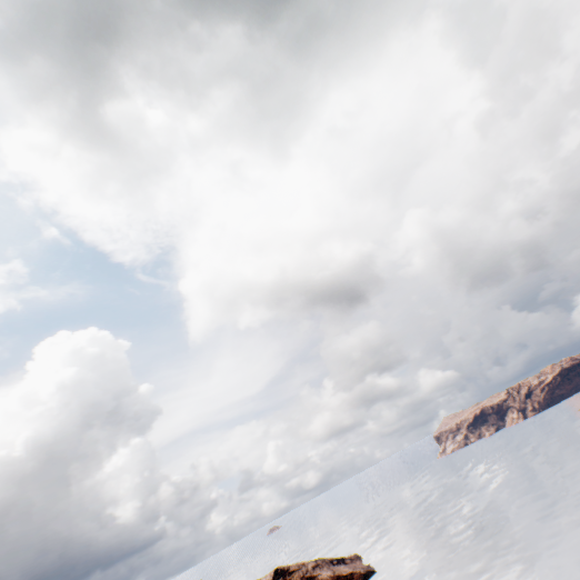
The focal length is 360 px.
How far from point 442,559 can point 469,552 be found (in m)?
6.04

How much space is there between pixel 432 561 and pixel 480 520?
15376 millimetres

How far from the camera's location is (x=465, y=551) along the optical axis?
67552 millimetres

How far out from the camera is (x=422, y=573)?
224 feet

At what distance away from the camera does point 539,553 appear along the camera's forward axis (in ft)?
174

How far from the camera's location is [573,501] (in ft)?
207

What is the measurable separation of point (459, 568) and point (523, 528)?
43.9 ft

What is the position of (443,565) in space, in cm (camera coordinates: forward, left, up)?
(6699, -2813, -4898)

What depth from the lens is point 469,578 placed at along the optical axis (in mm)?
57434

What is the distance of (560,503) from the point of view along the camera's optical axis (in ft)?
213

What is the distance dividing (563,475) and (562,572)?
132 ft

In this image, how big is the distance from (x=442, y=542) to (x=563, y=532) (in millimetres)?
29433

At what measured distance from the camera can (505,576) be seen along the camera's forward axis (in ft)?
172

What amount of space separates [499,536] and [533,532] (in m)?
7.60

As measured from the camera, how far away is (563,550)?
5056 centimetres

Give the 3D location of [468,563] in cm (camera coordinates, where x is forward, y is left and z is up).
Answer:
(6226, -3031, -4544)

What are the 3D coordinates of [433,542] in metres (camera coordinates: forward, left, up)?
(80.47, -31.72, -54.21)

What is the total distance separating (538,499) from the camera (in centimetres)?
7238
